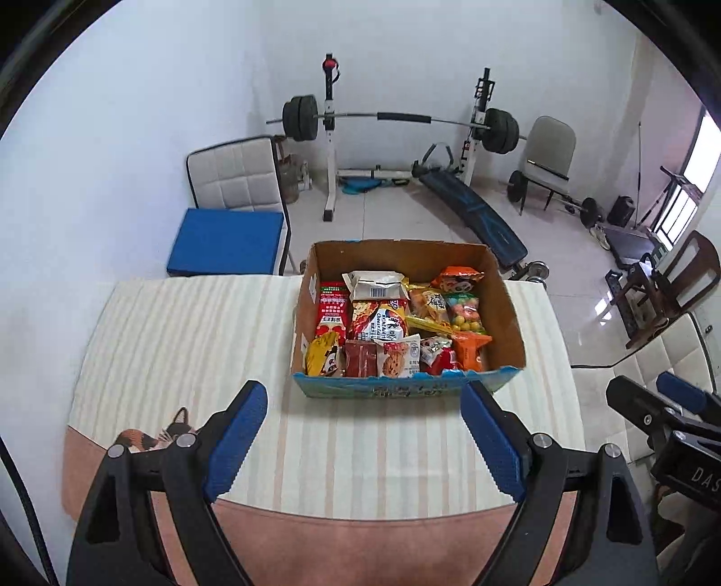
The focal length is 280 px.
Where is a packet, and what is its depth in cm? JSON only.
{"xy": [399, 357], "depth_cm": 41.9}
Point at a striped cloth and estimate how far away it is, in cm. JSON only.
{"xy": [171, 345], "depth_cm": 50.1}
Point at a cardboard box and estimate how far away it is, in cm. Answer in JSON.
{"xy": [419, 259], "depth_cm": 51.8}
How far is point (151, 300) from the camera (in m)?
0.57
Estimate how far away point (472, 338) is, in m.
0.44
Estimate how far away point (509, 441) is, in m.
0.07
